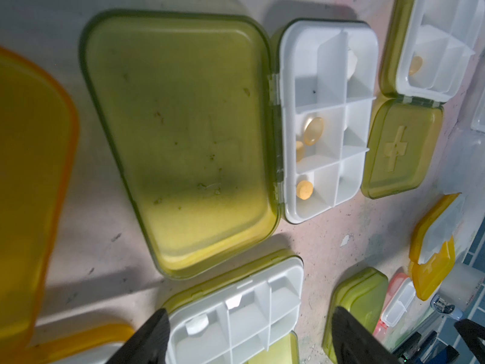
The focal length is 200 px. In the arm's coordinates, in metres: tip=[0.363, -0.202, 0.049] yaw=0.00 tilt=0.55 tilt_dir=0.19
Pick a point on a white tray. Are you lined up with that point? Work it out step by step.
White tray: at (320, 46)
Spot straight below the gripper: (221, 266)
Error right in the image ≈ 0.051 m
Error up in the image ≈ 0.108 m
Image right, in the arm's axes = (cos(yaw), sin(yaw)) = (cos(0.00), sin(0.00)) = (1.000, 0.000)
Image up, in the arm's axes = (-sin(yaw), cos(yaw)) = (0.000, 1.000)
Move = error right * image right + error up * image up = 0.051 * (1.000, 0.000) + 0.108 * (0.000, 1.000) = (0.051, 0.108) m
New position = tip + move = (0.363, -0.202) + (0.051, 0.108) = (0.414, -0.094) m
Distance to move = sqrt(0.051^2 + 0.108^2) = 0.119 m
Lined up (within 0.02 m)? 0.119 >= 0.02, so no
